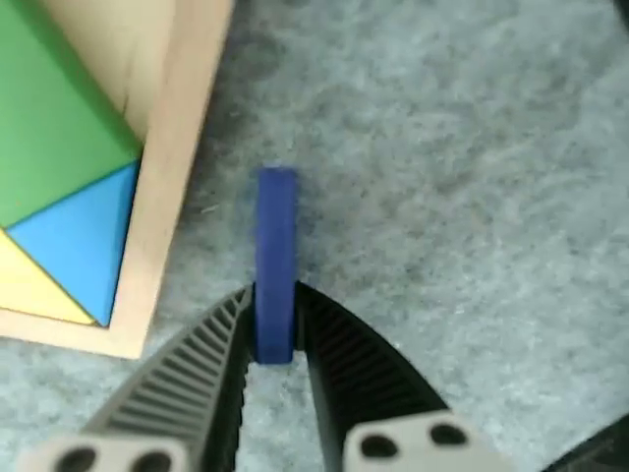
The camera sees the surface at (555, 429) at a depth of 18.1 cm.
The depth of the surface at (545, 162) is 11.3 cm.
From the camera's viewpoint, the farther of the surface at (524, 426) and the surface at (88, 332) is the surface at (524, 426).
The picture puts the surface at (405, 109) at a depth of 10.3 cm.
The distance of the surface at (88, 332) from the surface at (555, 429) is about 17.8 cm.
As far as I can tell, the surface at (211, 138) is 10.3 cm from the camera.
